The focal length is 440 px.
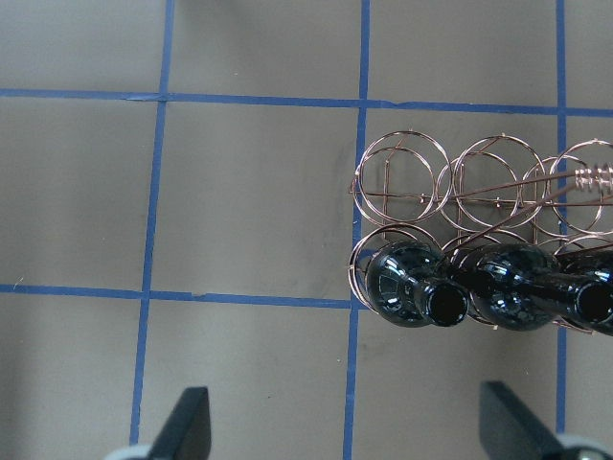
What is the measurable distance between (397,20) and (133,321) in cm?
48.0

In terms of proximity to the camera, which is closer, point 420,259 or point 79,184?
point 420,259

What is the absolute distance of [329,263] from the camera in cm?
51.9

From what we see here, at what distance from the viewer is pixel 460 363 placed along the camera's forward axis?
508 mm

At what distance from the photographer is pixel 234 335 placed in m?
0.52

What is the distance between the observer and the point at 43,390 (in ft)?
1.69

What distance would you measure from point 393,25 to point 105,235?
0.43 metres

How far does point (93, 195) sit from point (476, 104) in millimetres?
472

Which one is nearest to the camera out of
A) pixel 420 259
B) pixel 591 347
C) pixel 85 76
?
pixel 420 259

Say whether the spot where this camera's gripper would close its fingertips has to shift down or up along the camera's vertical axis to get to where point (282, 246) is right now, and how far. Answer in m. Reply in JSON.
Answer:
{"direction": "up", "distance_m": 0.037}

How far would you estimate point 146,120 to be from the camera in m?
0.54

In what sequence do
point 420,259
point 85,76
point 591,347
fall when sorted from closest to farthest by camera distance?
1. point 420,259
2. point 591,347
3. point 85,76

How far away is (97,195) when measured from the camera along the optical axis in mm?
532

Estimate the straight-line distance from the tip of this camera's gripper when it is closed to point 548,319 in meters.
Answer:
0.24

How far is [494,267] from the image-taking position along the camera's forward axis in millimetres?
357

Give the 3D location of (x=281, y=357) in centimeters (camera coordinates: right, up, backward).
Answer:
(-3.6, -15.2, -51.3)

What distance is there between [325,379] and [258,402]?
0.08 metres

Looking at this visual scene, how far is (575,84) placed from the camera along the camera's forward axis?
52.7 centimetres

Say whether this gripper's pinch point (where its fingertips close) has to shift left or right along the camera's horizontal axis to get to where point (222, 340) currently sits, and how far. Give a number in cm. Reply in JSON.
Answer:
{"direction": "left", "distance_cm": 11.5}

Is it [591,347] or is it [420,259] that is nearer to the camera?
[420,259]

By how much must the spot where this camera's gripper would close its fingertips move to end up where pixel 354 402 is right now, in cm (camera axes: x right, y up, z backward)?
(3.8, -14.2, -34.8)

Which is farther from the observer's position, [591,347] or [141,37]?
[141,37]

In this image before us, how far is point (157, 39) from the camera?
54.4 centimetres

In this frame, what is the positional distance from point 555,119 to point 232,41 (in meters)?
0.40

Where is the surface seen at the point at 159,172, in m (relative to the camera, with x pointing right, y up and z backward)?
(-0.184, 0.065, -0.532)

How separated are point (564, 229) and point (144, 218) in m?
0.50

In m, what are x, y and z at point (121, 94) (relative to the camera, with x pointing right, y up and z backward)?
(-0.233, 0.162, -0.540)
